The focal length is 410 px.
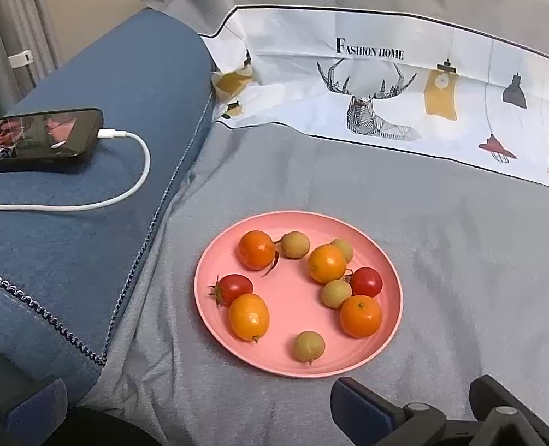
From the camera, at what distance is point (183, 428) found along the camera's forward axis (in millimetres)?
282

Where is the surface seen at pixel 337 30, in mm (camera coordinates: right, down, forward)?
(122, -341, 658)

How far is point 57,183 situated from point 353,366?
282 millimetres

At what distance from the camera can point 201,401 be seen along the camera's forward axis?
29.7 cm

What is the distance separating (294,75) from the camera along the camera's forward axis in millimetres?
710

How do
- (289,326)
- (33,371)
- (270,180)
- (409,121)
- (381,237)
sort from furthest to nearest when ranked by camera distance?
(409,121)
(270,180)
(381,237)
(289,326)
(33,371)

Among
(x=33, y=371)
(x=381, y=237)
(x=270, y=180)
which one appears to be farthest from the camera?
(x=270, y=180)

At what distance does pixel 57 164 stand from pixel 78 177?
0.021 metres

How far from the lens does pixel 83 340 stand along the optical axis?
0.257 metres

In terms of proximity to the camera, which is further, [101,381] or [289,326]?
[289,326]

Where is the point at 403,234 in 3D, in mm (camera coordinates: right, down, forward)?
(155, 10, 470)

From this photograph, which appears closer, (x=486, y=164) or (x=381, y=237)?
(x=381, y=237)

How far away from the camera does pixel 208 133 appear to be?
59.9 centimetres

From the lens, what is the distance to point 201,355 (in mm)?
323

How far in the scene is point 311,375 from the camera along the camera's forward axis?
31.3 centimetres

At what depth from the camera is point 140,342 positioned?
325 mm

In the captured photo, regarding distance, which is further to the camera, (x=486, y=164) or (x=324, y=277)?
(x=486, y=164)

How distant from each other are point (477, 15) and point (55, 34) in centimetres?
97.4

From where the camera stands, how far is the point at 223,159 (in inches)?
21.47

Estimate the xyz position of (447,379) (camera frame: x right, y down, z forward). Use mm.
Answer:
(164, 135, 331)

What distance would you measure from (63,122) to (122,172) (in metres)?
0.069

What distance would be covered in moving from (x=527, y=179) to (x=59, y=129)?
65.9cm

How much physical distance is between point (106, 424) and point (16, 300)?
124 mm
